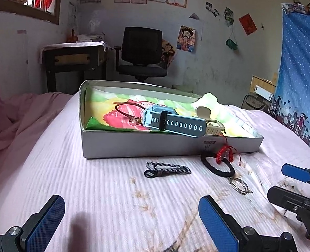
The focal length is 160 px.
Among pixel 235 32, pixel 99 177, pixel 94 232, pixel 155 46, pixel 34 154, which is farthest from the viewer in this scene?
pixel 235 32

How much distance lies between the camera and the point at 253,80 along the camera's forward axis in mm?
1680

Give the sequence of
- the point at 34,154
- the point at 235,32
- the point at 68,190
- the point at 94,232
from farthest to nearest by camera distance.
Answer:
the point at 235,32
the point at 34,154
the point at 68,190
the point at 94,232

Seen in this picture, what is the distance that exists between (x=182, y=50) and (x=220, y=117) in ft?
6.47

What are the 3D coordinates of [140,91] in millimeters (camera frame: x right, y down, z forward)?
(-35, -91, 411)

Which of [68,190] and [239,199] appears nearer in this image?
[68,190]

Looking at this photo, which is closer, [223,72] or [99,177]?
[99,177]

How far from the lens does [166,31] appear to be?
6.277 feet

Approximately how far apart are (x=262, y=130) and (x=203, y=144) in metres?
0.46

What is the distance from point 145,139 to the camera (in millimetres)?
174

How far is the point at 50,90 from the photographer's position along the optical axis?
898 millimetres

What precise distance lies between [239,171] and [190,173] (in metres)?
0.10

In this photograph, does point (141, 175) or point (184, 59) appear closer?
point (141, 175)

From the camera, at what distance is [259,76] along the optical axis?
2427mm

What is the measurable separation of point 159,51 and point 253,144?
68.86 inches

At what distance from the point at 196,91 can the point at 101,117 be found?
231.4 cm

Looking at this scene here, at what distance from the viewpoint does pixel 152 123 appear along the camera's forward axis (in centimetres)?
20.4

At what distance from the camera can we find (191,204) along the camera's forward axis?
0.13 m

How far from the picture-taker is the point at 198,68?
2.23 metres

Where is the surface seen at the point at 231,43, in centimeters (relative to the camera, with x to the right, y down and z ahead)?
(121.6, -130.4, 207.2)

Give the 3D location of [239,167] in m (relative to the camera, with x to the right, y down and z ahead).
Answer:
(0.136, 0.060, 0.226)

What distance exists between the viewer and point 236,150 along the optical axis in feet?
0.85

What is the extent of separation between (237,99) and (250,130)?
8.542ft
